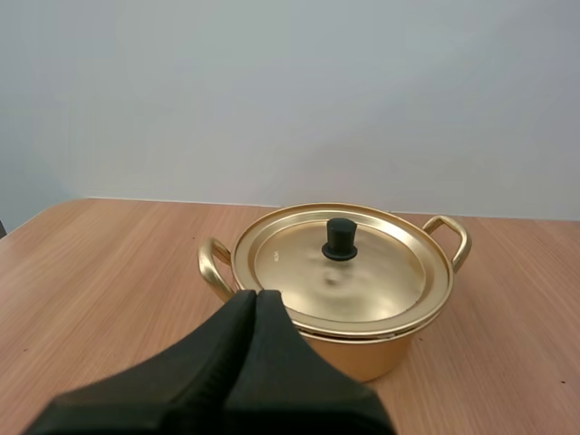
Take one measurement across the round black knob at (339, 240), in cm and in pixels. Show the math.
True span: about 3.2 cm
Edge pixels: (339, 217), (339, 260)
Span in pixels = 260 - 217 = 43 px
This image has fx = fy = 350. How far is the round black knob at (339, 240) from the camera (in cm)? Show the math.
Distance = focal length * true span / span in pixels = 350 * 3.2 / 43 = 26.0 cm
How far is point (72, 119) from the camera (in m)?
0.453
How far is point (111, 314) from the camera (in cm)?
31.3
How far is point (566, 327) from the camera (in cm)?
31.4
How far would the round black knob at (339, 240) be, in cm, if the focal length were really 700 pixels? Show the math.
Distance = focal length * true span / span in pixels = 700 * 3.2 / 43 = 52.1 cm
